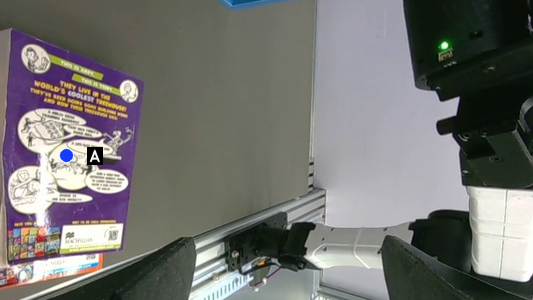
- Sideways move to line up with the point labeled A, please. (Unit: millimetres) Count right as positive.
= -212
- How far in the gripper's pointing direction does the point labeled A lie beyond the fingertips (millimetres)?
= 158
